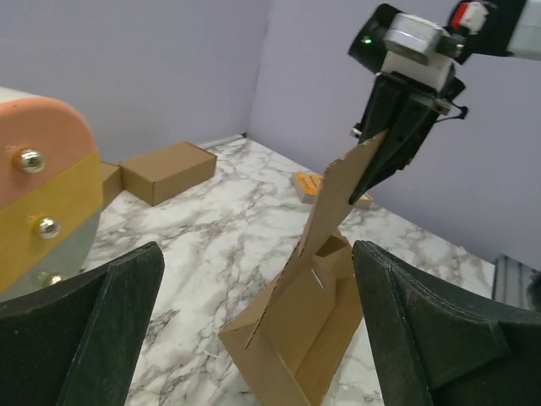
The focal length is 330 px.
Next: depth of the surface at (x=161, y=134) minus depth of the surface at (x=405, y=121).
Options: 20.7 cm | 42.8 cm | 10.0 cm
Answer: 42.8 cm
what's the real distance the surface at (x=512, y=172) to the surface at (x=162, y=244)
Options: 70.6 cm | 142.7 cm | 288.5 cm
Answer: 70.6 cm
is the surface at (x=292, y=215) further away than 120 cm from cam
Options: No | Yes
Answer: No
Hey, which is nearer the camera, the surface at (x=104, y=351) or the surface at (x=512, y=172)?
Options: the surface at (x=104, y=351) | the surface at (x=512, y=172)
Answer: the surface at (x=104, y=351)
